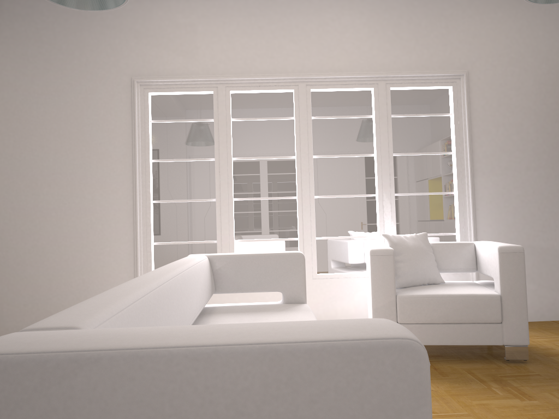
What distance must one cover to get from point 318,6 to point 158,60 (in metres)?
1.69

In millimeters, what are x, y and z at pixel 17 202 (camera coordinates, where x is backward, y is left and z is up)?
(-4663, 2522, -27)

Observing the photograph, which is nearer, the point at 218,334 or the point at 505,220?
the point at 218,334

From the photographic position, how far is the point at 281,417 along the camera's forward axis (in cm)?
81

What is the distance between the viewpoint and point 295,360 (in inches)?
32.1

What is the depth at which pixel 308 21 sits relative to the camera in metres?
4.85

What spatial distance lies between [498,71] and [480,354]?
9.34 feet

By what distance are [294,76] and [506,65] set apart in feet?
7.09

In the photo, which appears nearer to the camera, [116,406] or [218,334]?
[116,406]

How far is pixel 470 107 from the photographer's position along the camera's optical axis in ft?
16.0

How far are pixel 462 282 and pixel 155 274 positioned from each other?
9.79 feet

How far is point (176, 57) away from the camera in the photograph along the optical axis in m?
4.79

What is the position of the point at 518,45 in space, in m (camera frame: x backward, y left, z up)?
(-4.92, -2.43, 1.56)

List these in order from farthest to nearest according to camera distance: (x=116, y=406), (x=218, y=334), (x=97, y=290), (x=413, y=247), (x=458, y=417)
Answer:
1. (x=97, y=290)
2. (x=413, y=247)
3. (x=458, y=417)
4. (x=218, y=334)
5. (x=116, y=406)

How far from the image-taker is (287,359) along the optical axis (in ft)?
2.67

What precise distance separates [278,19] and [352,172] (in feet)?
5.58

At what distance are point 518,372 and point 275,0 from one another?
12.8ft

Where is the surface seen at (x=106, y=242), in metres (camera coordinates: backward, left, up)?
(-4.67, 1.67, -0.42)

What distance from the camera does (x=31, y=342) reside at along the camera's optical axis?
0.86 m

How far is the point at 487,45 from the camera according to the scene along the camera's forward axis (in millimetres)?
4905

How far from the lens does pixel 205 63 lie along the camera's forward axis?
189 inches

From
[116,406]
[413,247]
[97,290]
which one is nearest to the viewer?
[116,406]
